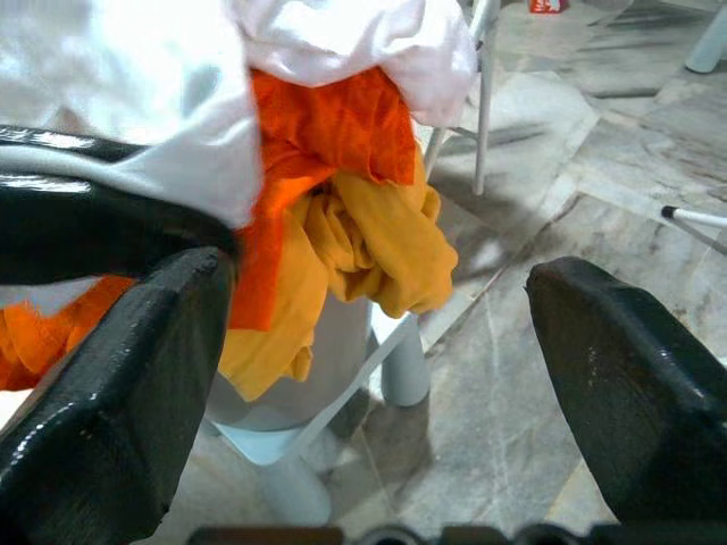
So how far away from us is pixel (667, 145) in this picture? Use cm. 123.5 cm
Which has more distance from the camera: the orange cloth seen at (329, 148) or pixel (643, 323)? the orange cloth seen at (329, 148)
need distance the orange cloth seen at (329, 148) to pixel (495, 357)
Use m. 0.725 m
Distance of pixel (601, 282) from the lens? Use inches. 3.2 in
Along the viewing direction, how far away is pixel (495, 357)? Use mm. 875 mm
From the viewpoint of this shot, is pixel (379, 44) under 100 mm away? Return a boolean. false
